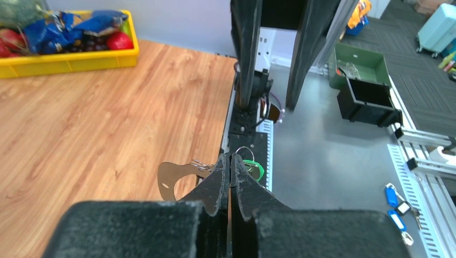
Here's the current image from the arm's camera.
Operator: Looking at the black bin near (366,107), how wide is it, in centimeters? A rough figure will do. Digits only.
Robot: 17
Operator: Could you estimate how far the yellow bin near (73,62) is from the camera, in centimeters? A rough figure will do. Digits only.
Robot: 62
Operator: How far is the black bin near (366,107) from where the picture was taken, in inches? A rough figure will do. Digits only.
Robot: 25
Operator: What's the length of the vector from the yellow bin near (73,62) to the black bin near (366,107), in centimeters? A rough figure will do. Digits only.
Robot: 82
